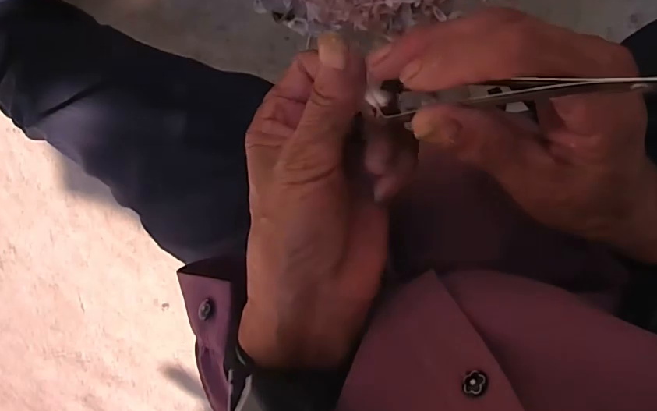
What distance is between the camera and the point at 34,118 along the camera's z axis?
0.384 meters

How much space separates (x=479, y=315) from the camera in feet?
0.676

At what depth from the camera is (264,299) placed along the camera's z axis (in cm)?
20.6

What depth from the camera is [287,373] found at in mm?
221

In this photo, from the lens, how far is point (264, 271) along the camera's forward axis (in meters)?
0.203

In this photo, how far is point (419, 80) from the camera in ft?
0.520

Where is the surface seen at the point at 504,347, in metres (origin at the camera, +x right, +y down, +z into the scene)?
(0.076, 0.063, 0.194)

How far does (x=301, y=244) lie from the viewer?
193 mm

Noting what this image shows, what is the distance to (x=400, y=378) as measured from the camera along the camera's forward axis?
0.684ft

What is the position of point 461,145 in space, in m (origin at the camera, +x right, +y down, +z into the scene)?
(0.046, -0.021, 0.161)

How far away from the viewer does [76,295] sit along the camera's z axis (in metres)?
0.812

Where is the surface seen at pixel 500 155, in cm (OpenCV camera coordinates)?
(6.2, -1.8, 16.5)

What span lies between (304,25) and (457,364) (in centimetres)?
47.2

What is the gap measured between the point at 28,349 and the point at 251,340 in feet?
3.208
